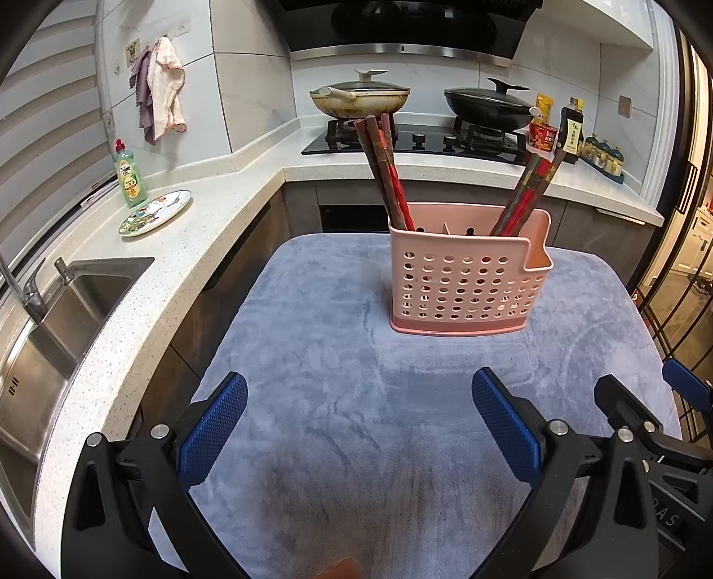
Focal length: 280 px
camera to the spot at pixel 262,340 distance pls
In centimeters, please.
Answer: approximately 33.9 cm
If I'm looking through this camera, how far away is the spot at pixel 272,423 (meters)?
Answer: approximately 0.257 m
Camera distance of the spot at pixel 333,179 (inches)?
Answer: approximately 25.9 in
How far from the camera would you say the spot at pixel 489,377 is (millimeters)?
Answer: approximately 98 mm
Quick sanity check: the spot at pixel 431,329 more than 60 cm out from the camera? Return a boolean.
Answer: false
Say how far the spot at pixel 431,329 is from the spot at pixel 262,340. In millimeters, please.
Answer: approximately 214 mm
